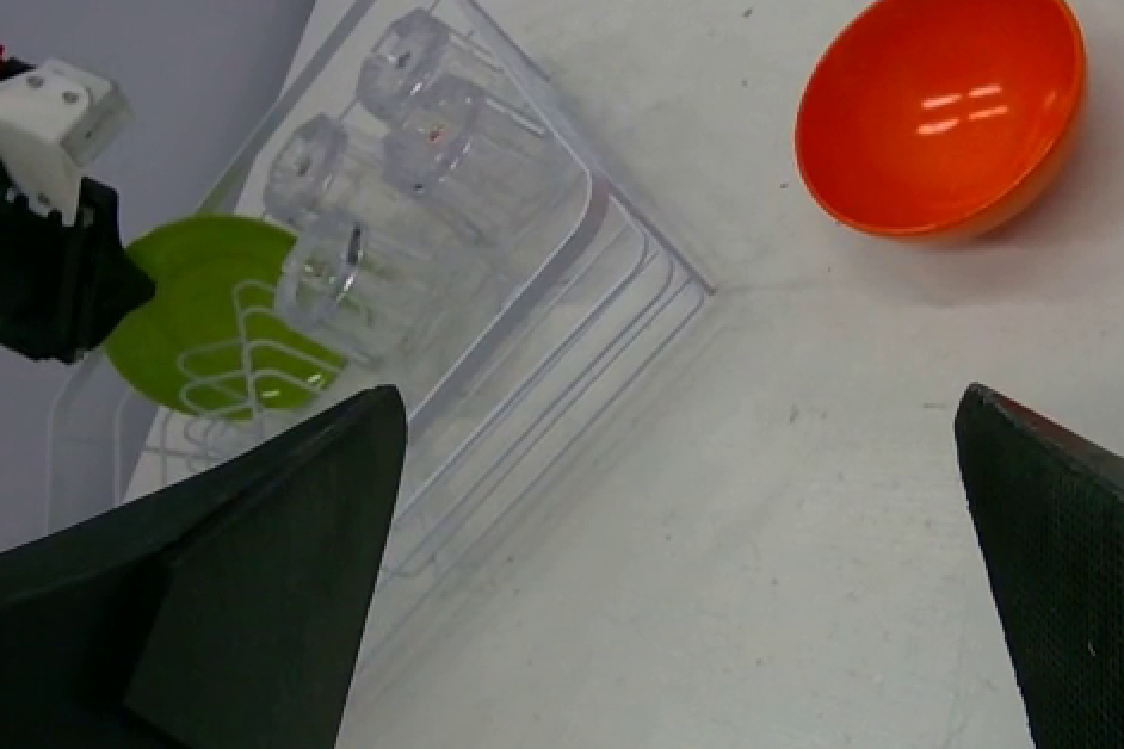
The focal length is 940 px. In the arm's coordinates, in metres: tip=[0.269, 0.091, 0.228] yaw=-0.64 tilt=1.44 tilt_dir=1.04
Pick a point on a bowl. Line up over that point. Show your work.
Bowl: pixel (941, 108)
Where the gripper would land: (1103, 583)
Error right in the picture: about -0.016 m
Error up in the picture: about 0.180 m
Picture right, in the arm's axes = (cos(yaw), sin(yaw)) = (cos(-0.64), sin(-0.64)) = (0.802, -0.597)
Picture up, in the arm's axes = (-sin(yaw), cos(yaw)) = (0.597, 0.802)
Move = error right * picture right + error up * picture up = -0.016 * (0.802, -0.597) + 0.180 * (0.597, 0.802) = (0.095, 0.154) m
Target = tip + move = (0.269, 0.091) + (0.095, 0.154) = (0.364, 0.245) m
Length of the move = sqrt(0.095^2 + 0.154^2) = 0.181 m
Lined up before moving (within 0.02 m)? 0.181 >= 0.02, so no
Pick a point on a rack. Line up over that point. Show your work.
Rack: pixel (600, 323)
Where the gripper would land: (1103, 583)
Error right in the picture: about -0.221 m
Error up in the picture: about 0.157 m
Picture right, in the arm's axes = (cos(yaw), sin(yaw)) = (cos(-0.64), sin(-0.64)) = (0.802, -0.597)
Picture up, in the arm's axes = (-sin(yaw), cos(yaw)) = (0.597, 0.802)
Move = error right * picture right + error up * picture up = -0.221 * (0.802, -0.597) + 0.157 * (0.597, 0.802) = (-0.084, 0.258) m
Target = tip + move = (0.269, 0.091) + (-0.084, 0.258) = (0.185, 0.349) m
Length of the move = sqrt((-0.084)^2 + 0.258^2) = 0.271 m
Lined up before moving (within 0.02 m)? 0.271 >= 0.02, so no
